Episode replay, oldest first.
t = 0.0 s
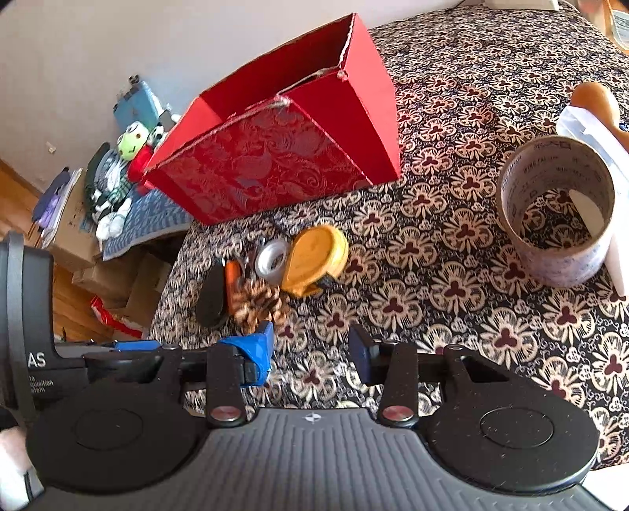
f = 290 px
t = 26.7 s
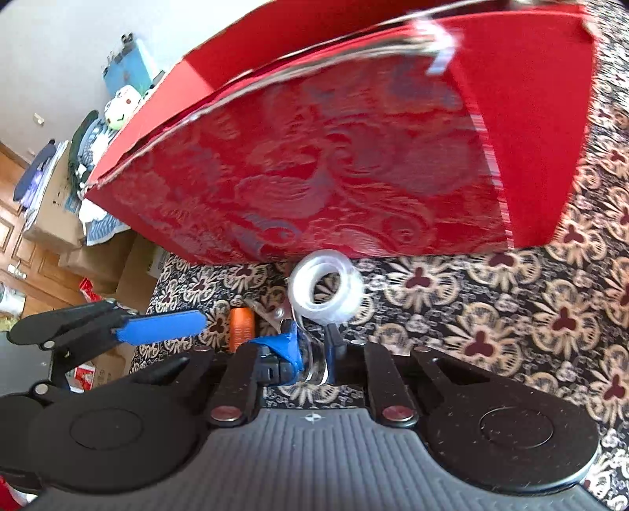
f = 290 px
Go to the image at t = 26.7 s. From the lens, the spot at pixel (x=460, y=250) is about 141 mm away.
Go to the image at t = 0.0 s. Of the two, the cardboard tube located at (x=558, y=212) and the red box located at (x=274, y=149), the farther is the red box.
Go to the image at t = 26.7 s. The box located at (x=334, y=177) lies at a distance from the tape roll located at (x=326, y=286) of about 85 mm.
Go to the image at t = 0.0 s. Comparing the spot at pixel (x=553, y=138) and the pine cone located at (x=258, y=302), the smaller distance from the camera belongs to the spot at pixel (x=553, y=138).
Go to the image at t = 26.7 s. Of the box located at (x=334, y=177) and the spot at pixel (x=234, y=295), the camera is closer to the box located at (x=334, y=177).
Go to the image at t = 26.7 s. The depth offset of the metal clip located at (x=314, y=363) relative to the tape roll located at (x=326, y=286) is -36 mm.
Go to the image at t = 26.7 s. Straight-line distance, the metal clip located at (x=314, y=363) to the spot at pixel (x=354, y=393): 27 mm.
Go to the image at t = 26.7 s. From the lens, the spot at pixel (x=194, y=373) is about 72 mm away.
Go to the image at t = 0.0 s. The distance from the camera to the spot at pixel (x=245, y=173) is 291 mm.
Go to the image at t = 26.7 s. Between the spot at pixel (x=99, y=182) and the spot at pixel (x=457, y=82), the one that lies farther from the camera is the spot at pixel (x=99, y=182).
